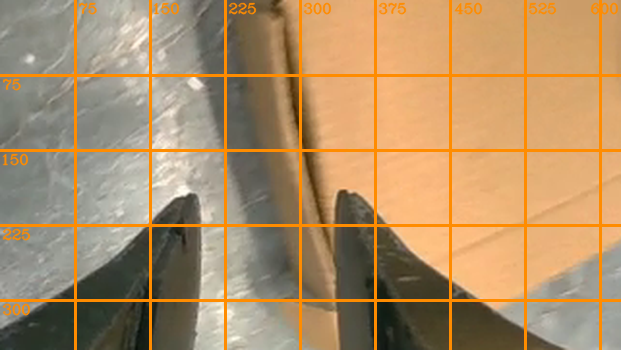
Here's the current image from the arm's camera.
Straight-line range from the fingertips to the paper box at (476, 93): 9cm.
